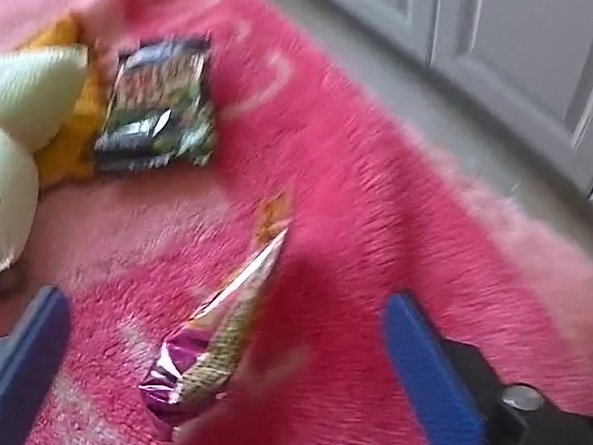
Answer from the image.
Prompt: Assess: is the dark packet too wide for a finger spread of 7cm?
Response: Nope.

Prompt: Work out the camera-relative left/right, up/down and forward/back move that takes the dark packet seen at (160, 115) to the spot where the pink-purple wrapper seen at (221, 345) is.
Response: Right by 3cm, then down by 7cm, then back by 8cm.

